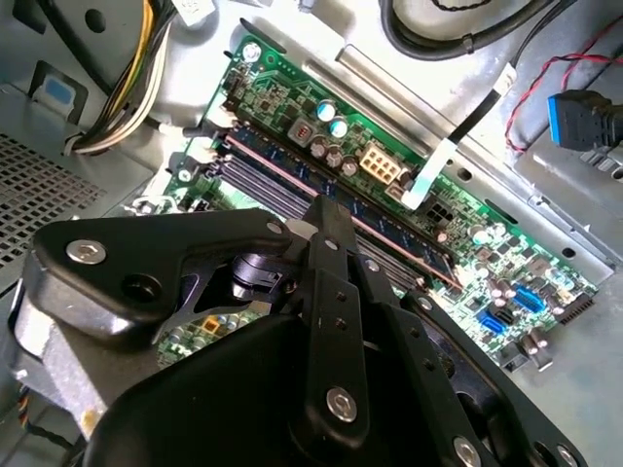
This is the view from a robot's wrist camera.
Query: From this vantage point, how far off is the spot at x=111, y=144?
Result: 0.191 meters.
Query: what depth is the spot at x=201, y=103 at
Result: 0.199 meters.
Query: need distance the spot at x=421, y=407 to the spot at x=451, y=83
Result: 0.171 meters.
Query: Which is the closer of the two, the spot at x=220, y=98 or the spot at x=227, y=322?
Result: The spot at x=220, y=98.
